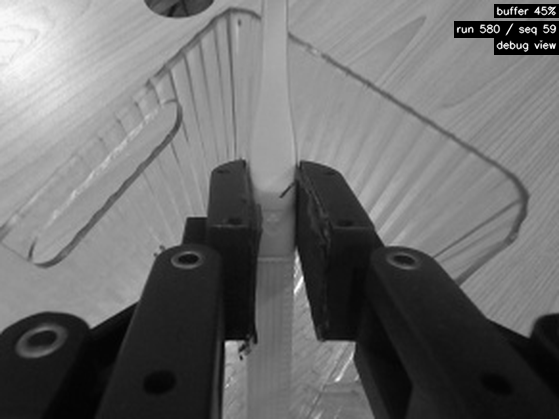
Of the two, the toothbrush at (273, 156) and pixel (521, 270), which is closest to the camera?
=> It looks like the toothbrush at (273, 156) is nearer.
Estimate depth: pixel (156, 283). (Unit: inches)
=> Somewhere near 2.7 in.
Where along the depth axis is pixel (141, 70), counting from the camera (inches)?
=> Its depth is about 9.6 in.
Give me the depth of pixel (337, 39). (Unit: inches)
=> It's roughly 10.5 in from the lens.
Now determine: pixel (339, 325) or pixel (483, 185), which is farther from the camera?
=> Pixel (483, 185) lies farther out.
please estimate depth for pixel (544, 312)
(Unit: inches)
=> 7.9 in from the camera.
